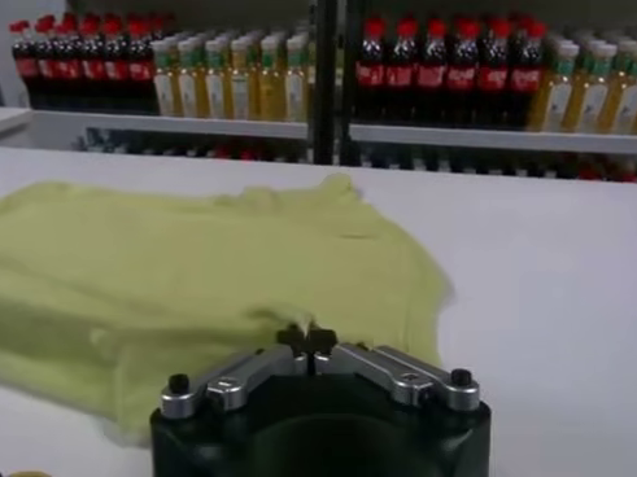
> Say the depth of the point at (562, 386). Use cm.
~29.3 centimeters
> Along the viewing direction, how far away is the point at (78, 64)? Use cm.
~115.8 centimeters
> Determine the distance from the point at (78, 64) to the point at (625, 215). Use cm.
~129.3 centimeters
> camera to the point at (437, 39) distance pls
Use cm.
~101.9 centimeters
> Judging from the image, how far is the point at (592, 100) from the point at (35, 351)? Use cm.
~116.9 centimeters
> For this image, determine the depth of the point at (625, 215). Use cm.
~52.0 centimeters
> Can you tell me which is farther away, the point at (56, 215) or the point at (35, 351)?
the point at (56, 215)
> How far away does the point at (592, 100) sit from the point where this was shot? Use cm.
~101.6 centimeters
